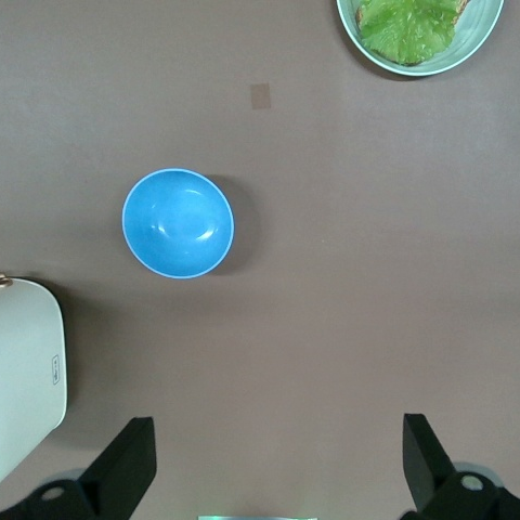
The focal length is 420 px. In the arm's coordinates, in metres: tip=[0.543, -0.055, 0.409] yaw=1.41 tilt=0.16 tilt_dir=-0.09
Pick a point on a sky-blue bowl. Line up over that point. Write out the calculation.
Sky-blue bowl: at (178, 221)
Going straight down, the gripper lands at: (296, 233)
Gap right in the picture ≈ -0.154 m
Gap up in the picture ≈ 0.023 m
Picture right, in the arm's axes = (cos(yaw), sin(yaw)) = (cos(1.41), sin(1.41)) = (0.160, 0.987)
Picture up, in the arm's axes = (-sin(yaw), cos(yaw)) = (-0.987, 0.160)
Move = gap right × picture right + gap up × picture up = -0.154 × (0.160, 0.987) + 0.023 × (-0.987, 0.160) = (-0.047, -0.148) m
Goal = tip + move = (0.543, -0.055) + (-0.047, -0.148) = (0.496, -0.203) m
Length of the move = √((-0.047)² + (-0.148)²) = 0.155 m
Lined up to begin with (within 0.02 m)? 0.155 ≥ 0.02, so no
